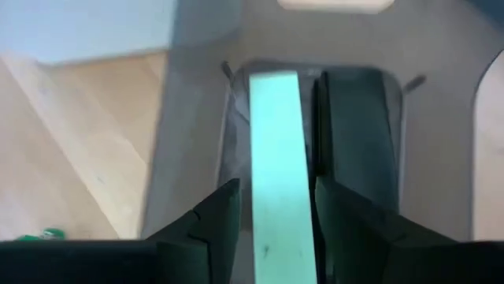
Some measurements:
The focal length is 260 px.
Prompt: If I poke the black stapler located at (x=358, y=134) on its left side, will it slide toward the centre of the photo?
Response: No

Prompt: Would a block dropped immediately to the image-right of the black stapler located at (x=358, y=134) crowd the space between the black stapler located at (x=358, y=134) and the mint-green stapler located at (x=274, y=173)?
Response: No

